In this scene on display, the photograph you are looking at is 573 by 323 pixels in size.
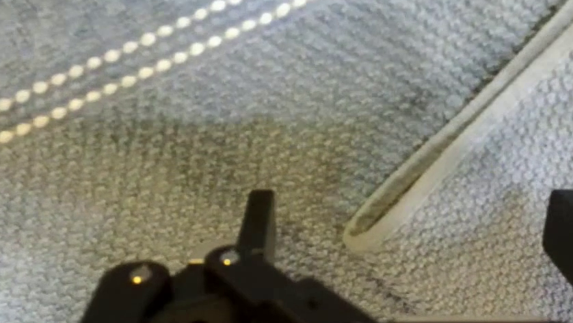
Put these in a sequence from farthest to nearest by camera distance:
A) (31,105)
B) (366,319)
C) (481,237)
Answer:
(481,237) > (31,105) > (366,319)

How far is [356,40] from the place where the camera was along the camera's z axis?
0.155 metres

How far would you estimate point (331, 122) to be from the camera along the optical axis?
0.163m

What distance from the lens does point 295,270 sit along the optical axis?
179 mm

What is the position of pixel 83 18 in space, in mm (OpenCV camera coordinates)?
(-56, -40, 144)

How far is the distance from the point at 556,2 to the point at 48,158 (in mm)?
165

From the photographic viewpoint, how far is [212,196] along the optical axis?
166mm

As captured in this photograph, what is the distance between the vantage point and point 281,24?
0.496ft

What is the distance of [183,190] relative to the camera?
16.5 centimetres

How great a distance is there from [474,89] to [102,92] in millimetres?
117

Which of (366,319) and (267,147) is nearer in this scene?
(366,319)

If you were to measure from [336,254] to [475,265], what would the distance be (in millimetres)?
55

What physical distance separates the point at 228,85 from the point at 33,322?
10.3 centimetres

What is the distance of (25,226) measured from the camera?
0.162 meters

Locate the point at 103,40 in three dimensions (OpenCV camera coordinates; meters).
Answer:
(-0.052, -0.034, 0.147)

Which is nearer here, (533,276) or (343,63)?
(343,63)

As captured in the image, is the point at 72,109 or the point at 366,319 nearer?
the point at 366,319

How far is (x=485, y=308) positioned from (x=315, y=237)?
0.078 metres

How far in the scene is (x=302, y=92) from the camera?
158mm

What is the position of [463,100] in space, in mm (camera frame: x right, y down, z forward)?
(59, -21, 165)

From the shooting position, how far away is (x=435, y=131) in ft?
0.548

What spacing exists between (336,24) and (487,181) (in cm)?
7.7

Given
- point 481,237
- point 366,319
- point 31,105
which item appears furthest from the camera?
point 481,237
